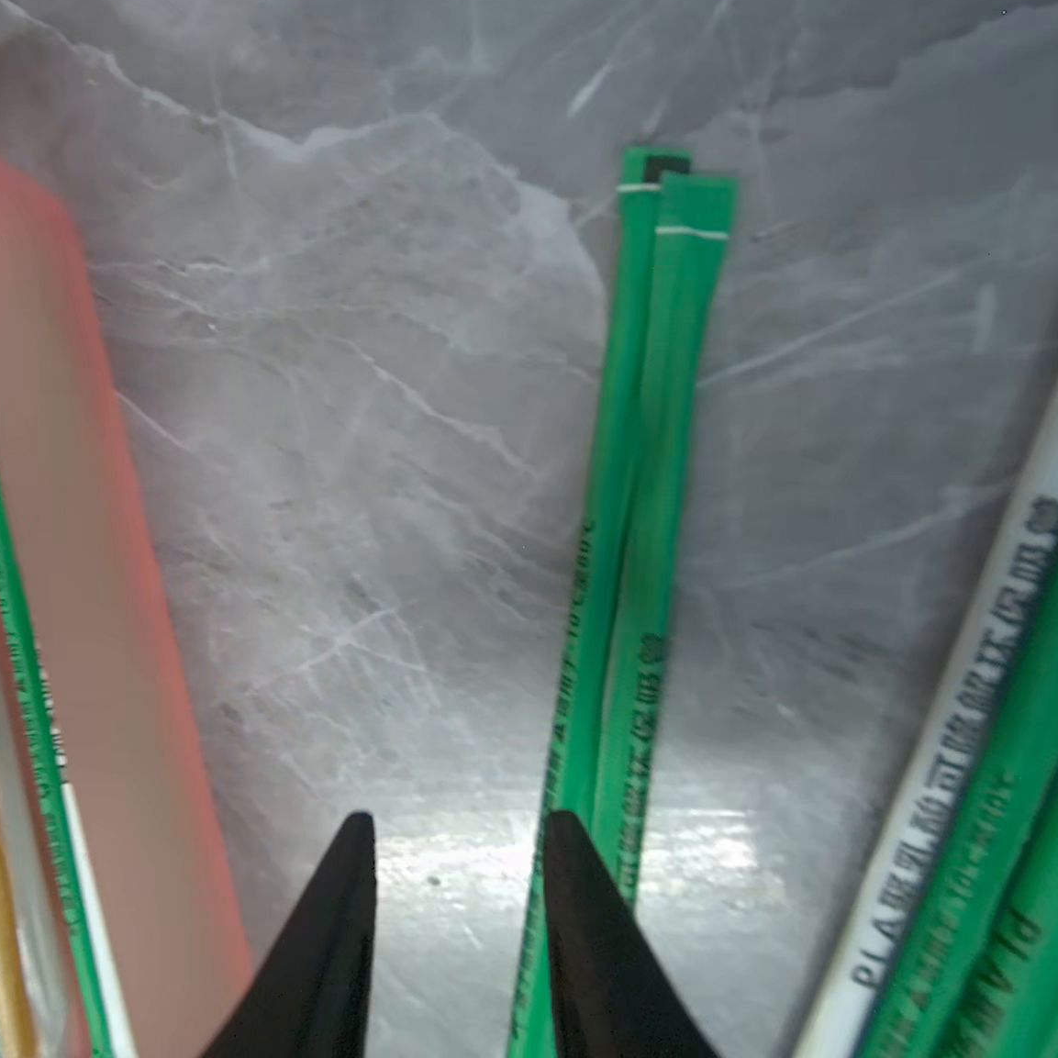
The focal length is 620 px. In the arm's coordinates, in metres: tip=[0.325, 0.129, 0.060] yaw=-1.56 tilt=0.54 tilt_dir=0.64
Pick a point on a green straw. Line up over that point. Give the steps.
Green straw: pixel (573, 753)
Where the gripper would land: (533, 730)
Offset right in the picture: about 0.009 m
Offset up in the picture: about -0.002 m
Picture right, in the arm's axes = (cos(yaw), sin(yaw)) = (cos(-1.56), sin(-1.56)) = (0.011, -1.000)
Picture up, in the arm's axes = (-sin(yaw), cos(yaw)) = (1.000, 0.011)
Move = offset right * picture right + offset up * picture up = 0.009 * (0.011, -1.000) + (-0.002) * (1.000, 0.011) = (-0.002, -0.009) m
New position = tip + move = (0.325, 0.129) + (-0.002, -0.009) = (0.323, 0.120) m
Distance to move = sqrt((-0.002)^2 + (-0.009)^2) = 0.009 m
Lined up already (within 0.02 m)? 0.009 < 0.02, so yes
